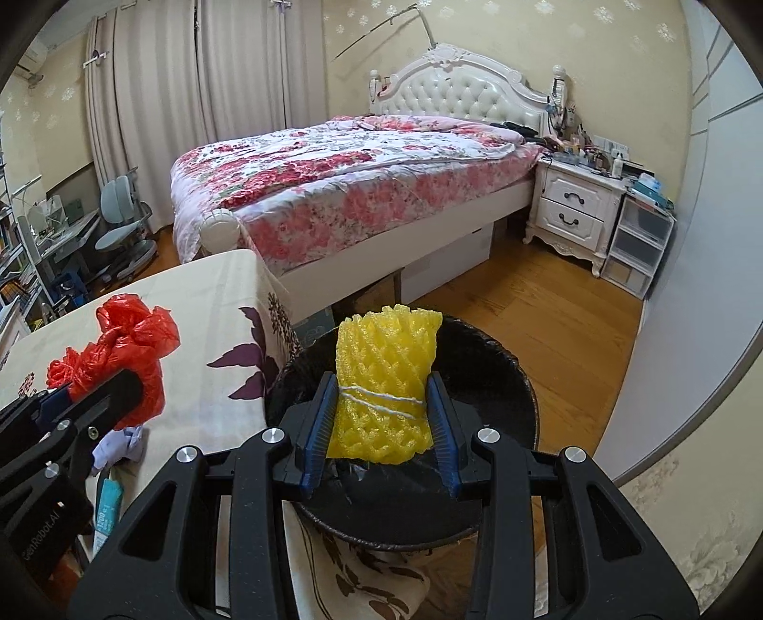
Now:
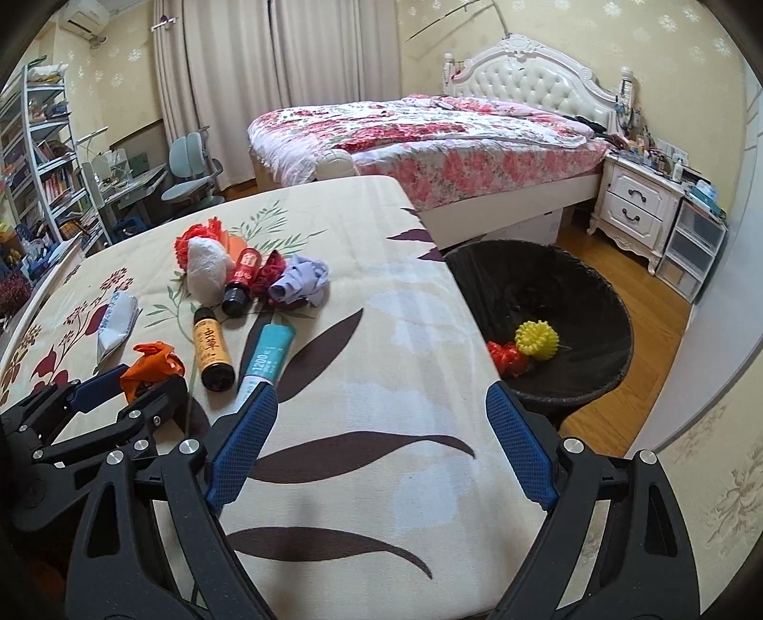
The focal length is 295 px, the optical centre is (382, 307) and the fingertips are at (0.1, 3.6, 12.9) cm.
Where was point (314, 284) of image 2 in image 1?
[127, 446]
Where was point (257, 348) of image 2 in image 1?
[99, 504]
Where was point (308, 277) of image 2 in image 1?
[117, 443]
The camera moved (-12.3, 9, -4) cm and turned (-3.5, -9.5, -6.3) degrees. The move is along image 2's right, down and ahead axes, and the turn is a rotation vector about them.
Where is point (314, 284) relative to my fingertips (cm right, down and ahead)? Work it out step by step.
In image 1: (127, 446)
Lens distortion: too large to triangulate
Depth by eye ≈ 21.2 cm
Right of the camera = (x - centre x) * depth / focal length = (314 - 382) * 21.2 / 295 = -4.9 cm
Down from the camera = (y - centre y) * depth / focal length = (284 - 307) * 21.2 / 295 = -1.7 cm
Offset = (right, down, depth) - fingertips = (-4.9, -1.7, 21.2) - (0.1, 3.6, 12.9) = (-5.0, -5.3, 8.3) cm
If I closed now, would that point be between the fingertips? no
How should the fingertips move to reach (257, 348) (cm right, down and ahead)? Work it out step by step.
In image 1: (99, 504)
Lens distortion: too large to triangulate
Depth by eye ≈ 18.1 cm
Right of the camera ≈ -8.3 cm
Down from the camera ≈ 2.7 cm
Offset = (right, down, depth) - fingertips = (-8.3, 2.7, 18.1) - (0.1, 3.6, 12.9) = (-8.4, -0.9, 5.2) cm
If I closed now, would that point be between the fingertips? no
